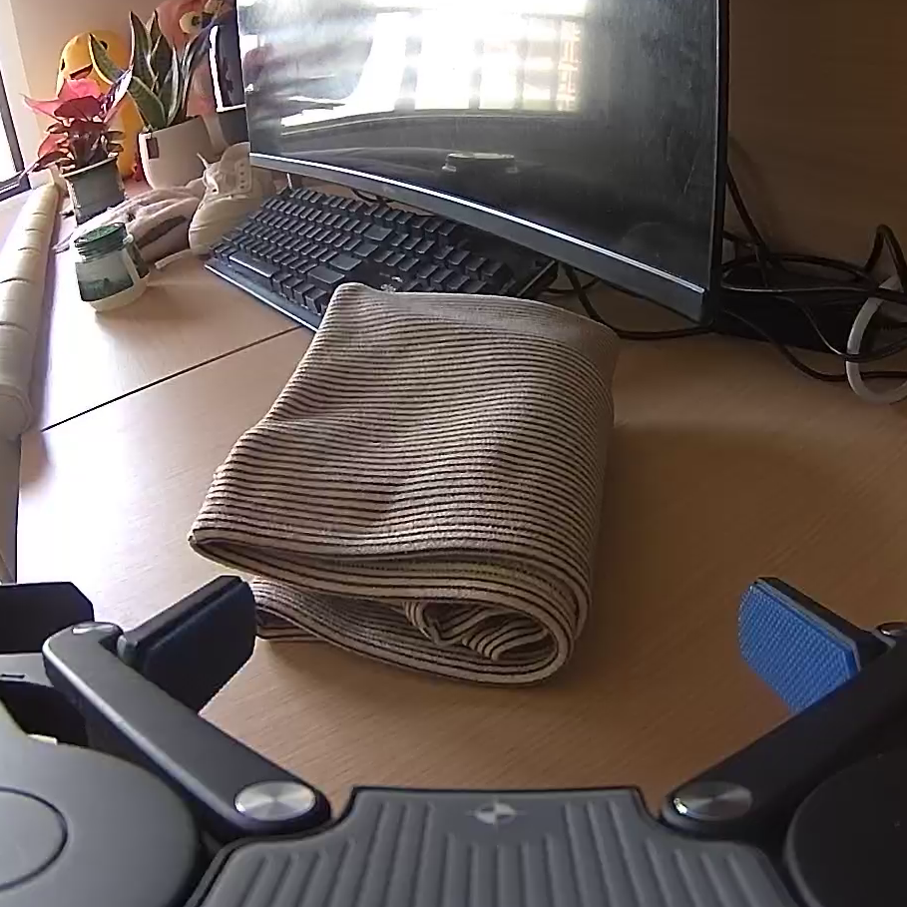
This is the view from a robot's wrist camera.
> Could you say which is larger in real life, the striped garment at pixel x=410, y=508 or the green-lidded jar?
The striped garment
> Relative to the striped garment at pixel x=410, y=508, is the green-lidded jar closer to or farther from the camera?
Farther
> To reach the green-lidded jar, which vertical direction in the picture must the striped garment at pixel x=410, y=508 travel?
Up
> The green-lidded jar is where the striped garment at pixel x=410, y=508 has to end up. Which way does it move, left or right?
Left
